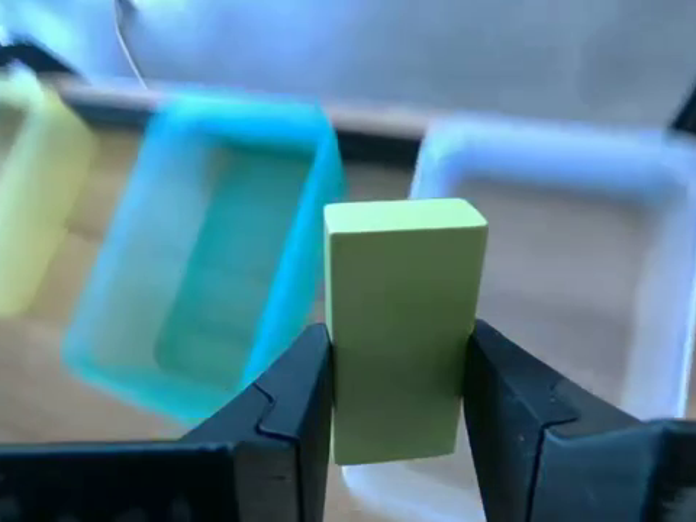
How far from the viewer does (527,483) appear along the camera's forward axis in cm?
6.3

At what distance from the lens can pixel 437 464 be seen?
0.26 metres

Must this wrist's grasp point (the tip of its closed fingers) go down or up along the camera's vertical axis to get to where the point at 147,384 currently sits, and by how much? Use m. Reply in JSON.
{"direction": "down", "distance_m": 0.060}

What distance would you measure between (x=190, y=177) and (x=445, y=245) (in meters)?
0.30

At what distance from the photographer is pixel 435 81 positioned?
0.41 m

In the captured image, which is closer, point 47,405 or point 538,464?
point 538,464

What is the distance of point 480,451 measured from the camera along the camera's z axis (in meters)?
0.08

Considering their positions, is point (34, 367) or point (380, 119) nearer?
point (380, 119)

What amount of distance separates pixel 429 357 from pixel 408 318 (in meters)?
0.01

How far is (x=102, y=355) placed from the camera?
303 mm

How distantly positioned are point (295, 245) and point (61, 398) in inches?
9.22

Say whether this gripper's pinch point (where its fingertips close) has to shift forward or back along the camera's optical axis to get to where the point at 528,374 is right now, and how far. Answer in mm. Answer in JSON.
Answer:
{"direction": "back", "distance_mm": 32}

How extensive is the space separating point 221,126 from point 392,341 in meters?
0.28

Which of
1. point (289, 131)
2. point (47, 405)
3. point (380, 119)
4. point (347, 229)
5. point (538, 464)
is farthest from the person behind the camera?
point (47, 405)

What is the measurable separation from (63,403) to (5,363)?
7.4 centimetres

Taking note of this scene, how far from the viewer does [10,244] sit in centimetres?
35.2

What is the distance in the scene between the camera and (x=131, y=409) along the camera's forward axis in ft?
1.08

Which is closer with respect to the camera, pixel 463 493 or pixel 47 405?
pixel 463 493

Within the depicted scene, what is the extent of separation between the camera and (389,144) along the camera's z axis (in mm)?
313

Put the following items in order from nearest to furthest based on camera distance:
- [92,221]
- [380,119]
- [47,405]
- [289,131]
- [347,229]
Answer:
[347,229] → [289,131] → [380,119] → [47,405] → [92,221]

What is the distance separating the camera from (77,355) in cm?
28.2

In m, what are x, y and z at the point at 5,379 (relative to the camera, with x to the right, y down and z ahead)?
(-0.274, 0.094, 0.371)

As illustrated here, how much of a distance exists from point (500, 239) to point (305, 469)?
0.797 ft

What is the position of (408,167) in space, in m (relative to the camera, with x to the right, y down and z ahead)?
(0.040, -0.062, 0.311)

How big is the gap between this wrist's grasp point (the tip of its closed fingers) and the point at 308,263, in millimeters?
179

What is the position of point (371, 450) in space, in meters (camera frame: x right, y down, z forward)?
(0.005, 0.041, 0.103)

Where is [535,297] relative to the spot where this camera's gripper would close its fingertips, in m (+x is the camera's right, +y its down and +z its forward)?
(0.097, 0.002, 0.159)
